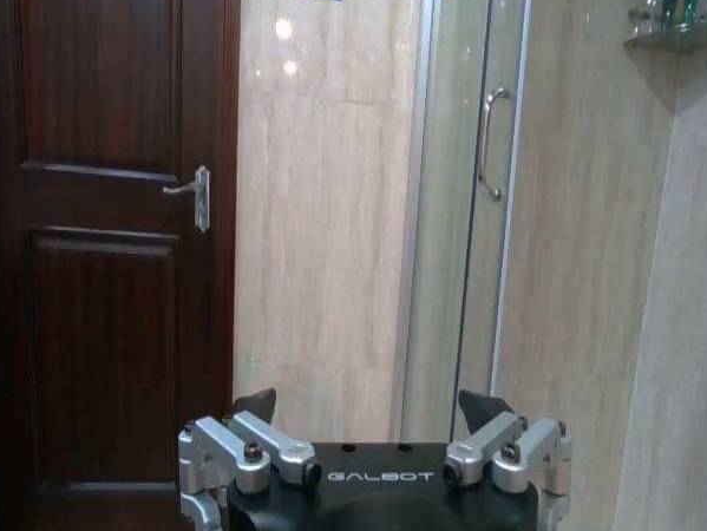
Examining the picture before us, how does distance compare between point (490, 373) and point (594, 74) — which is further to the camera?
point (594, 74)

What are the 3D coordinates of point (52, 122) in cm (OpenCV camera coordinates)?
(-86.2, -30.8, 108.9)

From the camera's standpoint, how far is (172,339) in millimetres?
1198

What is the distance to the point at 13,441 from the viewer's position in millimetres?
1169

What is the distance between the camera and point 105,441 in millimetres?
1212

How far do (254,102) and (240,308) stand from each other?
44.0cm

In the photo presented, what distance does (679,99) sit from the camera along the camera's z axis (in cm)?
121.5

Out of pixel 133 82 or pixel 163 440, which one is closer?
pixel 133 82

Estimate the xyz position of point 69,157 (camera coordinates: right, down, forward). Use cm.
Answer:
(-82.7, -23.6, 110.5)

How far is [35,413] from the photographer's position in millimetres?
1171

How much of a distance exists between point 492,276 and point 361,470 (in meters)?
0.653

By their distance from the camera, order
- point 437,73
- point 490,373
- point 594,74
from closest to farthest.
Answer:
point 490,373, point 437,73, point 594,74

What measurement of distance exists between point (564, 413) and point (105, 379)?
4.877ft

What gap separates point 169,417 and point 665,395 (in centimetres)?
156.3

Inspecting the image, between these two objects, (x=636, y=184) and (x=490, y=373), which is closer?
(x=490, y=373)

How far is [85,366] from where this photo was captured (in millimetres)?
1177

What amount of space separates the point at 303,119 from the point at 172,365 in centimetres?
70.8

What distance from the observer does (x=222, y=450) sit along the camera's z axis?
0.434 ft

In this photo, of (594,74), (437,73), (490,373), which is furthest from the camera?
(594,74)

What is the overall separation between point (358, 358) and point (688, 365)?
3.184 feet

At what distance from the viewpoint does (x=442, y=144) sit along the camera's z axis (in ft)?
3.680

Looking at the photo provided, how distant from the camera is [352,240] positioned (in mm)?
1133

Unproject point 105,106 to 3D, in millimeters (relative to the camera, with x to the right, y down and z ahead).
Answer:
(-717, -344, 1102)
